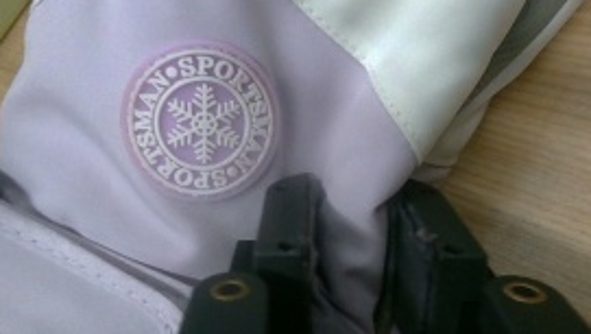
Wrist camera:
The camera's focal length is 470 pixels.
Tell me how far into the scene the spot at 395,269 sits, measured from the camera. Use cm. Format: JSON Answer: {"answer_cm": 8.9}
Work out how far the spot at 138,55 is from the spot at 151,125. Use cm. Format: JSON Answer: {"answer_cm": 1.3}
Depth to the spot at 129,208, please. Use cm. Format: JSON Answer: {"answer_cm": 9.5}
